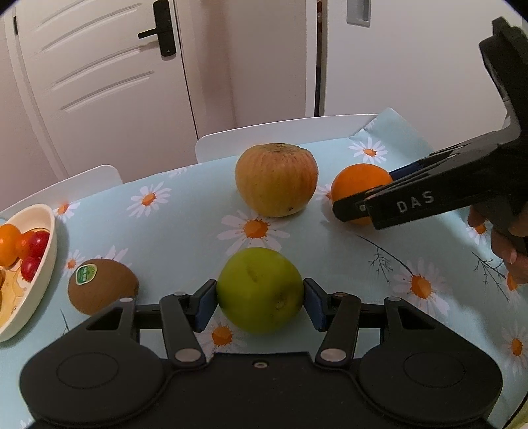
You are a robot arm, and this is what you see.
(1) Teleop here, how wide is the green apple so I can set the jaws, in centimetres? Roughly is fine. Don't use digits.
Solution: Five centimetres
(2) What is the depth value of the kiwi at pixel (99, 282), in centimetres? Roughly is fine. Don't use digits.
Solution: Fifteen centimetres
(3) Tell me how far into the scene the green apple sits, measured from the camera. I need it in centimetres. Roughly is fine. Don't use digits.
Solution: Twelve centimetres
(4) Any idea how far the kiwi at pixel (99, 282) is from the green apple at pixel (259, 288), in centimetres? Roughly is fine. Don't use digits.
Solution: Twelve centimetres
